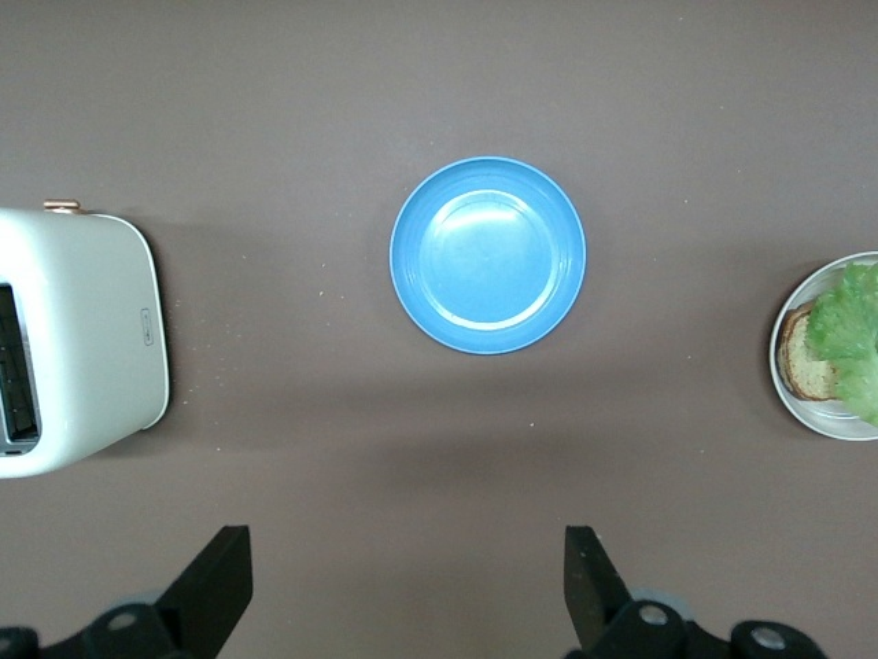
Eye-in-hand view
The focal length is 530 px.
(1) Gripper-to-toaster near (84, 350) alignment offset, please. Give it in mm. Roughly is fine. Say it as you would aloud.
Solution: left by two hundred ninety-three millimetres, up by twenty-five millimetres
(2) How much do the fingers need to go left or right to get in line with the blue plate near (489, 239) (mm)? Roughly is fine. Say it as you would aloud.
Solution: right by fifty-seven millimetres
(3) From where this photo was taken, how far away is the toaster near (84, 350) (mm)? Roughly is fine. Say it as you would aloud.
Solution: four hundred forty-five millimetres
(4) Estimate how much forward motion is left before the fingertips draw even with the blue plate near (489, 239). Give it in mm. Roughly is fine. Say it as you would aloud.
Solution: three hundred ninety-seven millimetres
